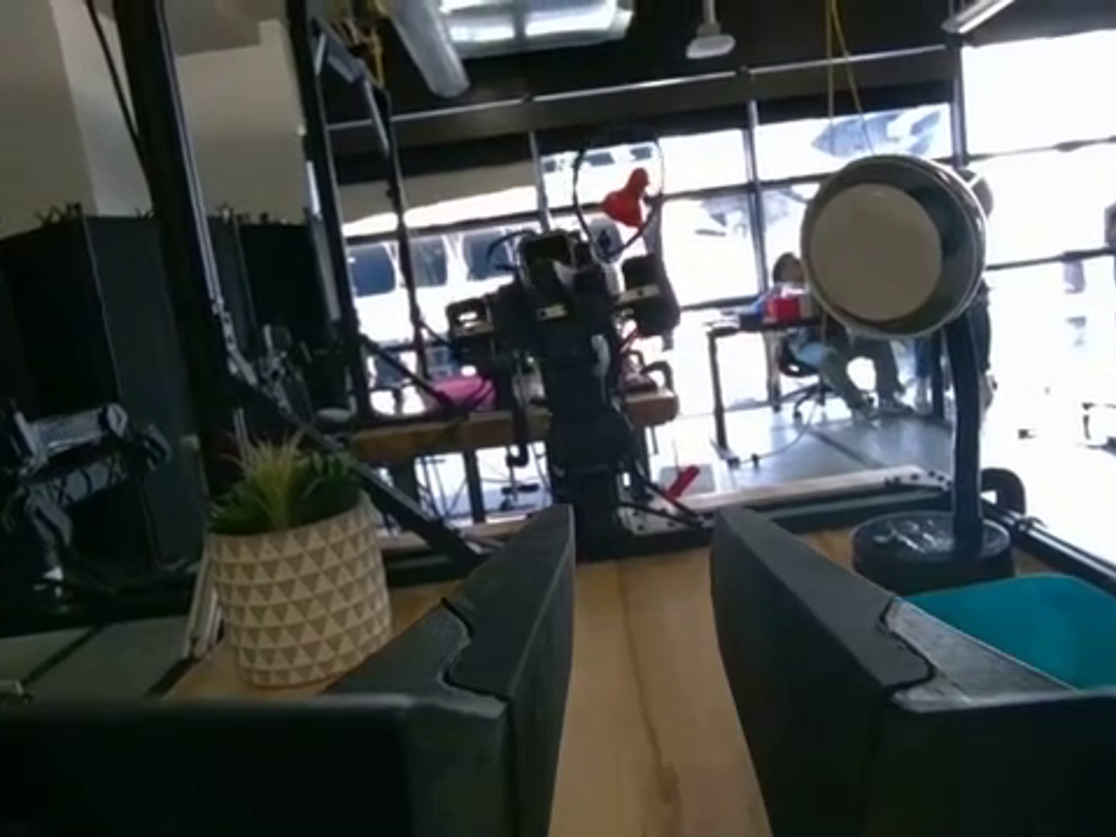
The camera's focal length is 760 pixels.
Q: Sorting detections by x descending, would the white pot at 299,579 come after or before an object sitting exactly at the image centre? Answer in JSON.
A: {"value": "after"}
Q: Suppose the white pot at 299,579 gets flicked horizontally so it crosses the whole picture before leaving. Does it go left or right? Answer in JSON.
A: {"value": "right"}
